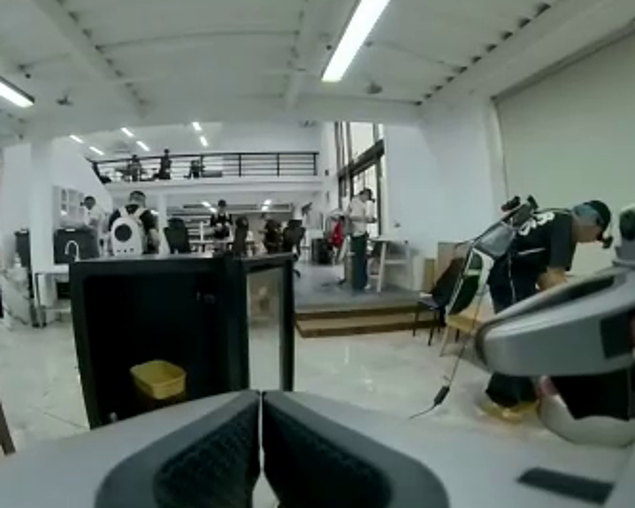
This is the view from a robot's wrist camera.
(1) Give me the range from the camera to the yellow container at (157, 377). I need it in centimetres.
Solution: 71.5 cm
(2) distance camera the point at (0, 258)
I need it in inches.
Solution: 103.9 in
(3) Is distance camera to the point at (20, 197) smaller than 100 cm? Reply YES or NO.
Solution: NO
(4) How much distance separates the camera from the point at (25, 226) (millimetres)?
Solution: 2805 mm
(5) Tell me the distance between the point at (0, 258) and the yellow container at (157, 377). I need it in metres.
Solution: 4.539 m
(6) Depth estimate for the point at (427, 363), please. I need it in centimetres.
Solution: 245.1 cm
